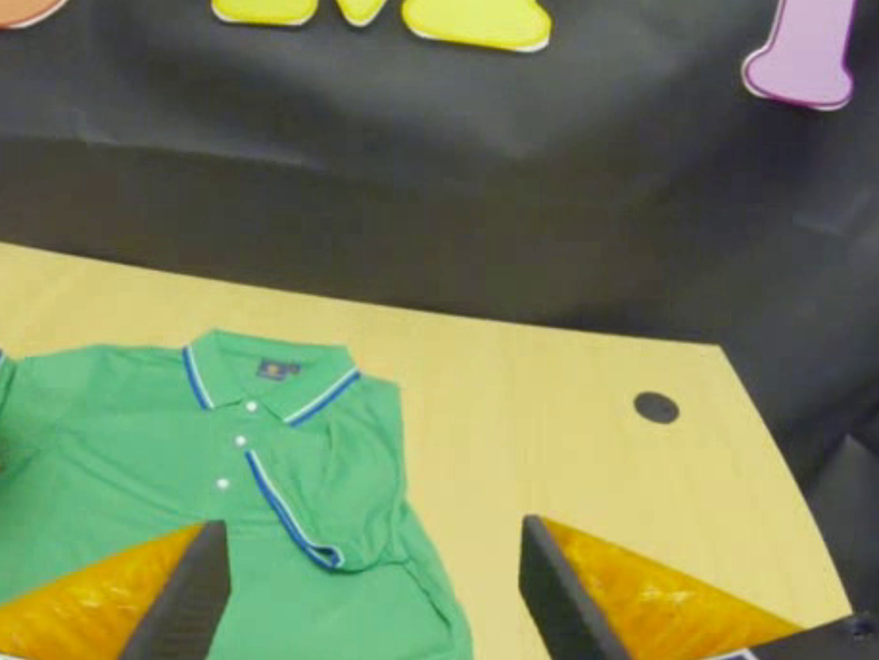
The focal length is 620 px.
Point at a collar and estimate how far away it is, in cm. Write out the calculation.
Position in the image: (263, 371)
Edges: (186, 368), (344, 389)
Apparent size = sqrt((344 - 186)**2 + (389 - 368)**2) = 159 px
Actual size ~ 16.2 cm
Distance from the camera = focal length * actual size / apparent size = 620 * 16.2 / 159 = 63.2 cm
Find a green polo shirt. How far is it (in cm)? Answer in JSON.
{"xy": [144, 438], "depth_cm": 50.4}
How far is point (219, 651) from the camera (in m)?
0.321
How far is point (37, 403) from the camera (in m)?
0.518
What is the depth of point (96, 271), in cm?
76.0
